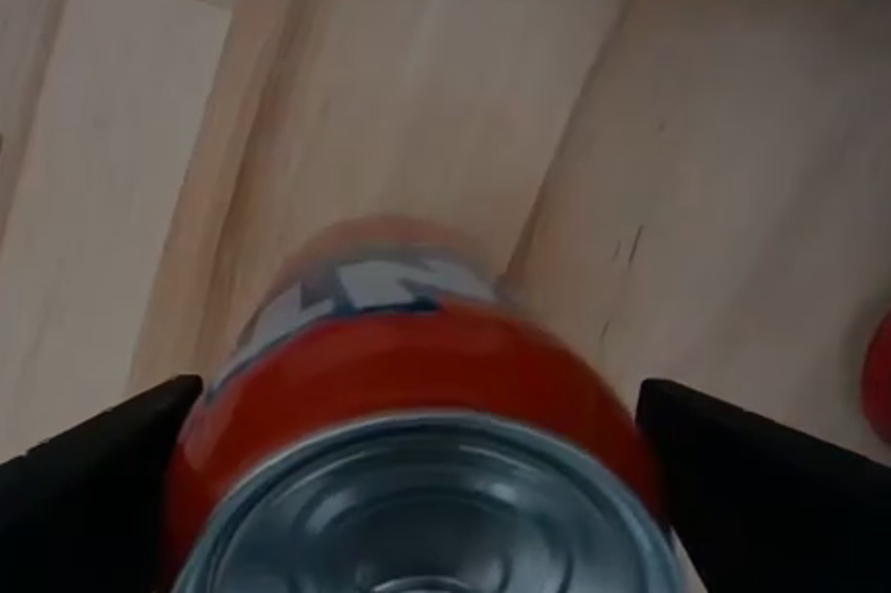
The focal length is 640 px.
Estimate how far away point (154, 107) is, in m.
0.169
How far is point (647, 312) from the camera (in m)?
0.184
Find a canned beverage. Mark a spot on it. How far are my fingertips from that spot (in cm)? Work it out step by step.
Where the fingertips would meet: pixel (428, 410), depth ≈ 11.0 cm
Canned beverage: pixel (411, 501), depth ≈ 6.5 cm
Forward = object depth − fingertip depth = 6.5 − 11.0 = -4.5 cm
Right of the fingertips ≈ -0.6 cm
Down from the fingertips ≈ 0.2 cm
Total distance = √(forward² + right² + down²) = √((-4.5)² + (-0.6)² + 0.2²) = 4.5 cm
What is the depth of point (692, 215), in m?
0.177
